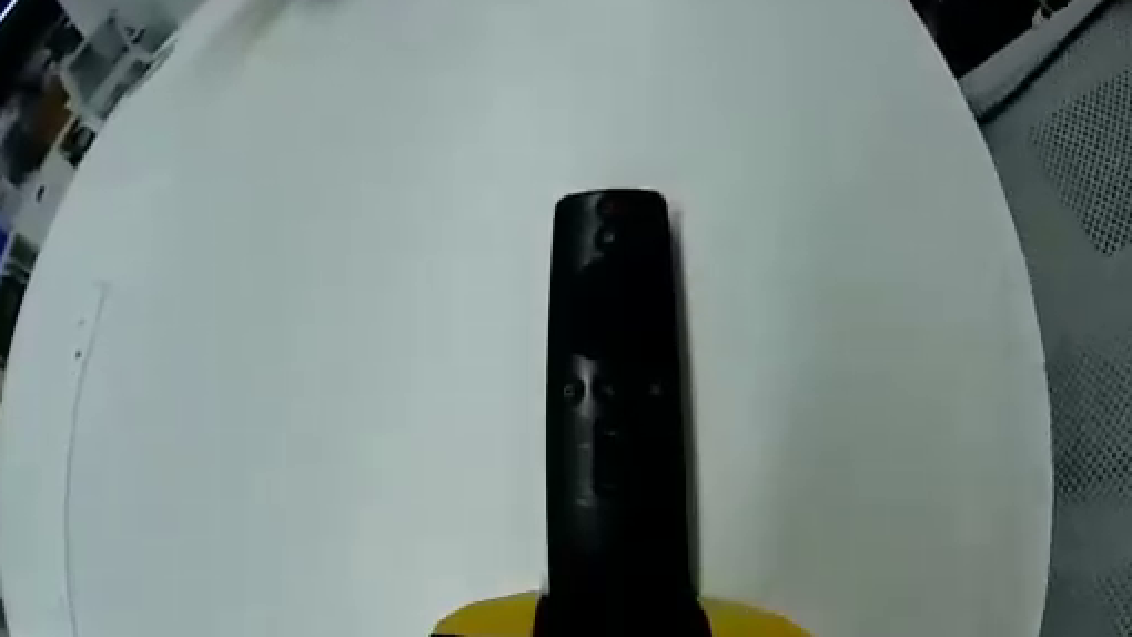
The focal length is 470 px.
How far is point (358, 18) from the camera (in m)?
0.227
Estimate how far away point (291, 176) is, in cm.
18.4
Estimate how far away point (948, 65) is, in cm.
18.9
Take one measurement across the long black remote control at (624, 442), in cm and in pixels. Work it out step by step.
Physical size ≈ 3.5 cm
Edges: (546, 444), (683, 441)
Size in the image = √((683 − 546)² + (444 − 441)²) = 137 px
